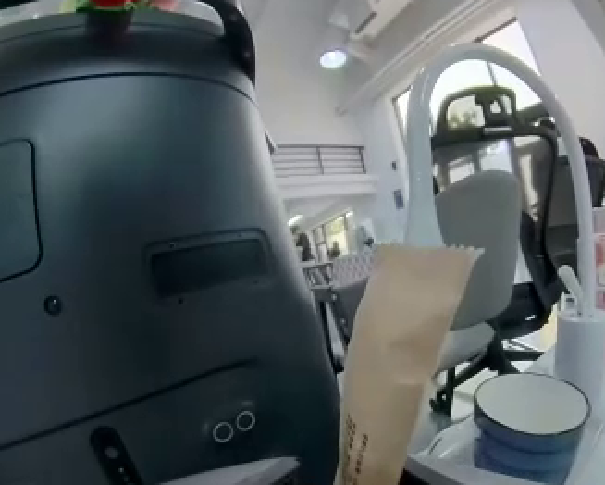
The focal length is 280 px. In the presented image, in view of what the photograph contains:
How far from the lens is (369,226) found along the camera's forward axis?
665.8 cm

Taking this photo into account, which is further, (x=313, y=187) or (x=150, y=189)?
(x=313, y=187)

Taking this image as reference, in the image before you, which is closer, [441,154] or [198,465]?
[198,465]

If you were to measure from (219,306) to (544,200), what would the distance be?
44.31 inches

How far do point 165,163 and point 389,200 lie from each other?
6540 millimetres

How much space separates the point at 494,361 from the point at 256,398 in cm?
101.5

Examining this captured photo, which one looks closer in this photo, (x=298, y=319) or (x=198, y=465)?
(x=198, y=465)

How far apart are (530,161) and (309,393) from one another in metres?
1.034

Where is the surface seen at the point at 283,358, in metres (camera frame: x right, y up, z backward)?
(-0.023, -0.125, -0.289)

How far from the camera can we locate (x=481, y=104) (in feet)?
2.661

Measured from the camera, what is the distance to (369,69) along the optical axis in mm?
5827

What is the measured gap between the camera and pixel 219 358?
25.3cm

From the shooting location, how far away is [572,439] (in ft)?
0.272

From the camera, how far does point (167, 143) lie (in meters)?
0.277

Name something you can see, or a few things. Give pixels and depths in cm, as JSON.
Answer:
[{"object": "blue-and-white bowl", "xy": [531, 424], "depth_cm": 10.0}, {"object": "tan paper wrapper", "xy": [383, 393], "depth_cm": 6.8}]

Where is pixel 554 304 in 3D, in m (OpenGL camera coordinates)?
(0.898, -0.175, -0.751)

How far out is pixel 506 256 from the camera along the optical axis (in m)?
0.464

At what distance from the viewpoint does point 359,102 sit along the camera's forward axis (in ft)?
20.415
